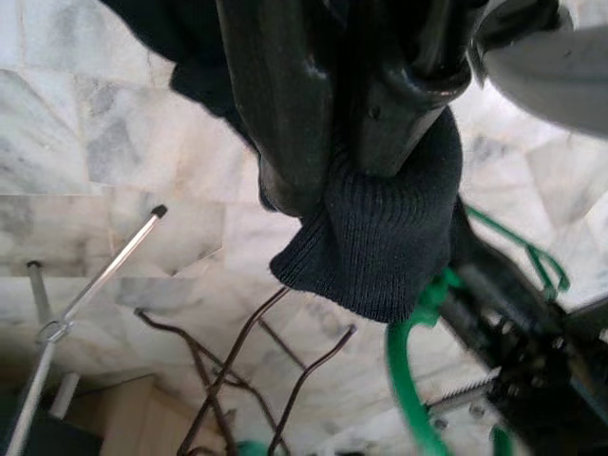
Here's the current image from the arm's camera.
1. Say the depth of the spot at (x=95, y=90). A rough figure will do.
Approx. 76 cm.
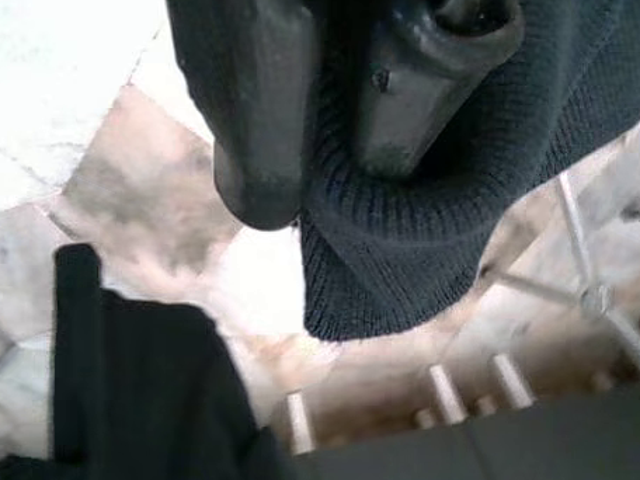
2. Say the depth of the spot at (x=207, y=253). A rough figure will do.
Approx. 104 cm.
